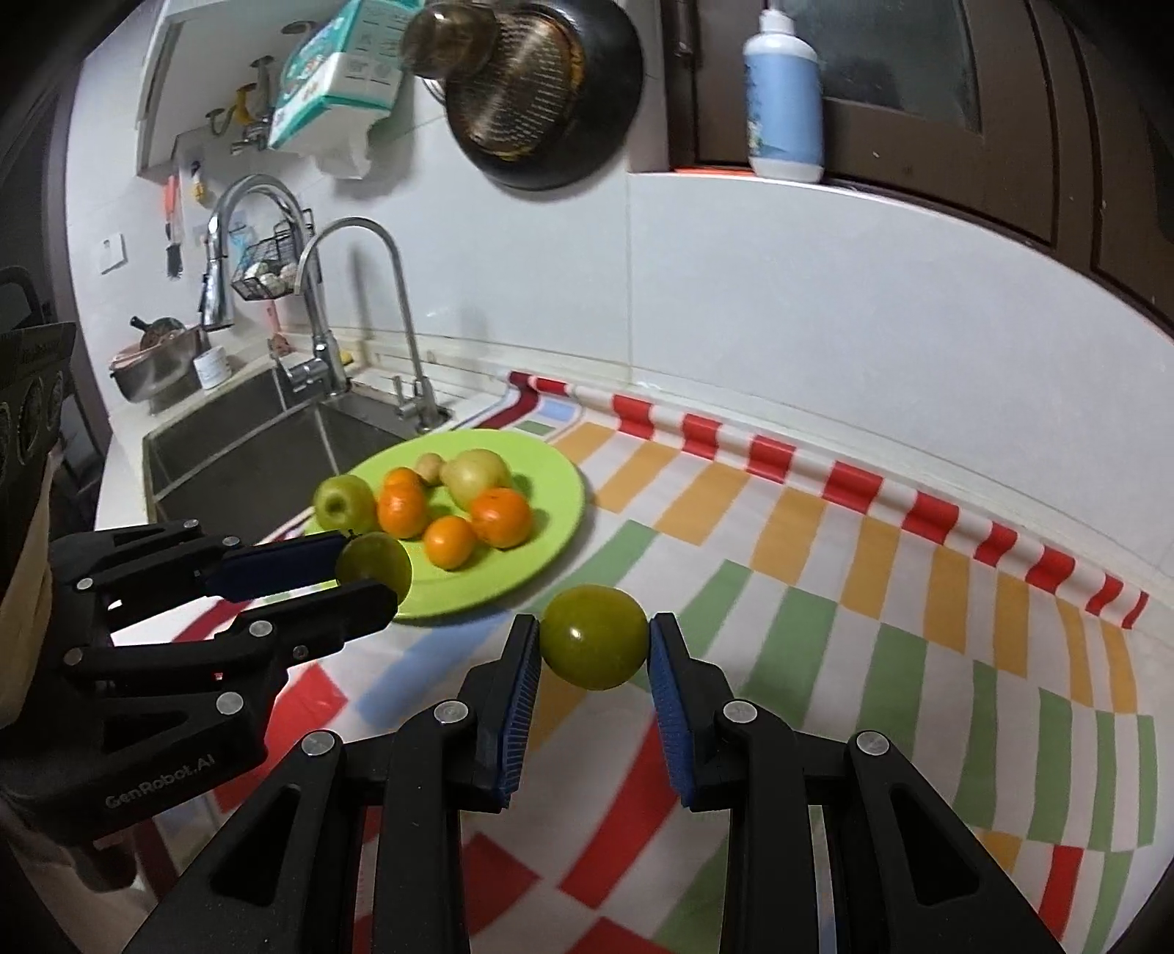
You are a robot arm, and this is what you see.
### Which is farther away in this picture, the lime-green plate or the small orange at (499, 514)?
lime-green plate

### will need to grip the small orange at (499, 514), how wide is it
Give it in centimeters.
3.9

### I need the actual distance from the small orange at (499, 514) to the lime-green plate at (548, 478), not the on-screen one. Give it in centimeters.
8.2

